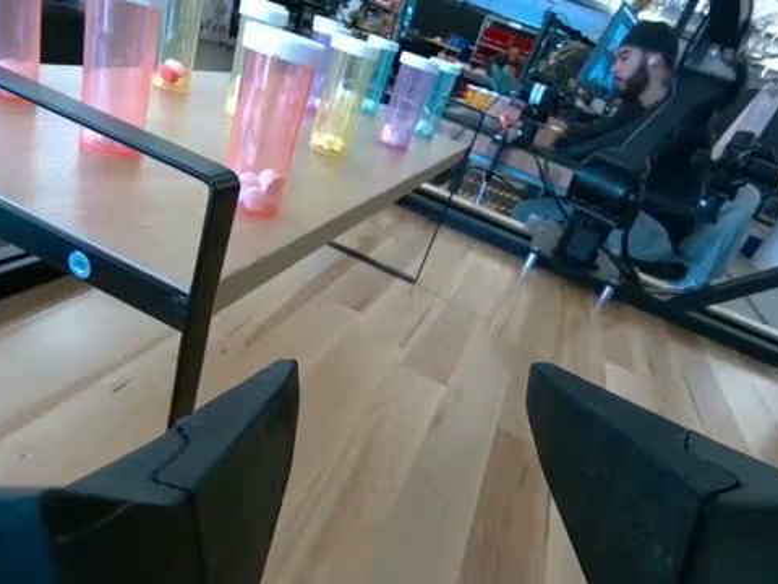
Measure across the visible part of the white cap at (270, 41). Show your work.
True span ≈ 2.5 cm
Endpoints: (243, 32), (322, 58)
Span in the image = √((322 - 243)² + (58 - 32)²) = 83 px
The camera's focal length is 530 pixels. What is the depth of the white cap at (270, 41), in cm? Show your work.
Distance = focal length · true span / span in the image = 530 · 2.5 / 83 = 16.0 cm
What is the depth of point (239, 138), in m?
0.182
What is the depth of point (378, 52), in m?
0.279
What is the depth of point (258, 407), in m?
0.080
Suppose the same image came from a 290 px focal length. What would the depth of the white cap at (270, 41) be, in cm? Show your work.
Distance = focal length · true span / span in the image = 290 · 2.5 / 83 = 8.7 cm
